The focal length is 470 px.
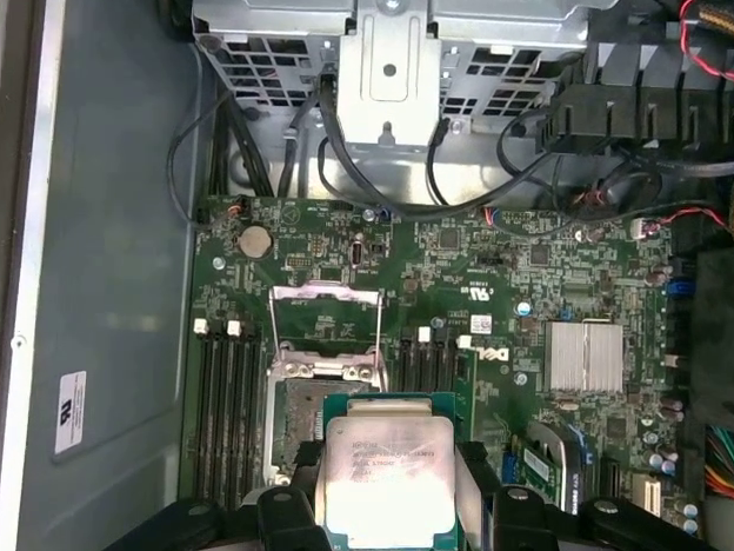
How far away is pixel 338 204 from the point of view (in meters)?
0.295

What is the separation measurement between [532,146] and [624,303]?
0.389 ft

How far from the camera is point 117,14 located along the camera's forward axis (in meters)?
0.198

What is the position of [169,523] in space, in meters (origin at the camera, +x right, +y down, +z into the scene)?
(-0.042, 0.053, 0.099)

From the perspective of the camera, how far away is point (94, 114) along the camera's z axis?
0.186 m

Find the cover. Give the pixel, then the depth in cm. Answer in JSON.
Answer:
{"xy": [325, 329], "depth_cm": 29.5}

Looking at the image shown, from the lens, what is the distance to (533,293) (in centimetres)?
29.5

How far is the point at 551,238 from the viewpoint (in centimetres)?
29.7

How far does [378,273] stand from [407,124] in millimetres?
105

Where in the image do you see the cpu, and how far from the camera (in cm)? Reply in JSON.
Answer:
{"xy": [387, 482], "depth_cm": 15.1}

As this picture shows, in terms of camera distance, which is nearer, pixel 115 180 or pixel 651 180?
pixel 115 180

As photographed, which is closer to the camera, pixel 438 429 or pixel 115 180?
pixel 438 429

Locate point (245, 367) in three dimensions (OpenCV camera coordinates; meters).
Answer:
(-0.076, 0.058, 0.292)

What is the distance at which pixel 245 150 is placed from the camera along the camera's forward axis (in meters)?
0.310

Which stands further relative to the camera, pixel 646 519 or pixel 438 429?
pixel 438 429

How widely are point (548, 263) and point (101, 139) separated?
9.95 inches

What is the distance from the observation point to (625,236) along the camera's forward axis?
0.297 metres

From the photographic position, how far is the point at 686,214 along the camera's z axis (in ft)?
0.921

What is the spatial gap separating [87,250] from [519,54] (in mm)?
220
